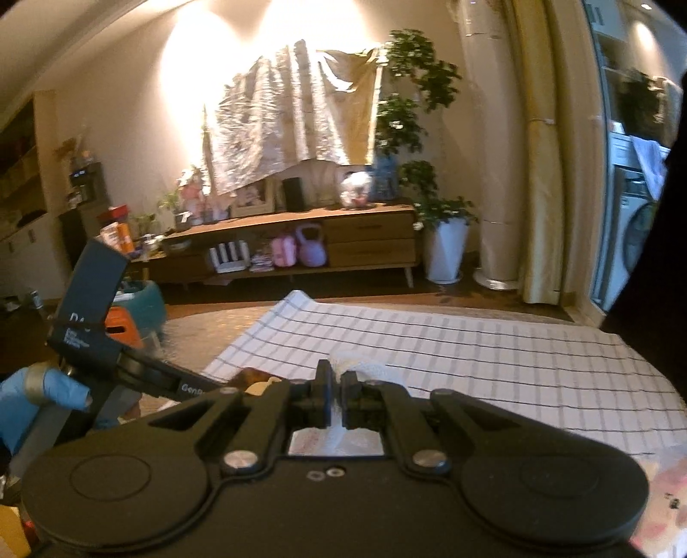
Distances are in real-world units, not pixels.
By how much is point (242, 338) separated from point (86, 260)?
0.520m

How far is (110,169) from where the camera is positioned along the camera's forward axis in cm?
205.7

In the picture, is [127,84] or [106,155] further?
[106,155]

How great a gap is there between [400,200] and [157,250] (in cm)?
175.3

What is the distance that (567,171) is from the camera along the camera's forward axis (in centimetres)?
116.5

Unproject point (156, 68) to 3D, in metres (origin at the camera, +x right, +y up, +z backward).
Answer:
(-1.363, 1.689, -1.670)

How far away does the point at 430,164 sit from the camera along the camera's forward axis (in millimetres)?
1688

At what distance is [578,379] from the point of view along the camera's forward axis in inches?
16.11

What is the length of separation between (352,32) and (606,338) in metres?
1.998

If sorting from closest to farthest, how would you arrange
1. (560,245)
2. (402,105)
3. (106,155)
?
1. (560,245)
2. (402,105)
3. (106,155)

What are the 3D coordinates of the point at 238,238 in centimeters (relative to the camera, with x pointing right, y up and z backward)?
(-64.8, 36.1, -200.6)

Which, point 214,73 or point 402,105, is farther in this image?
point 214,73

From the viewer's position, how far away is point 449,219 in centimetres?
162.3

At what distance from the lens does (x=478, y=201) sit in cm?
168.8

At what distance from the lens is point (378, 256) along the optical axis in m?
1.788

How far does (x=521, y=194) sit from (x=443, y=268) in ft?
2.056

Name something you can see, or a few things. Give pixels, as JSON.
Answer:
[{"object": "white cloth", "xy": [361, 367]}]

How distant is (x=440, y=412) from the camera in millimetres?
80
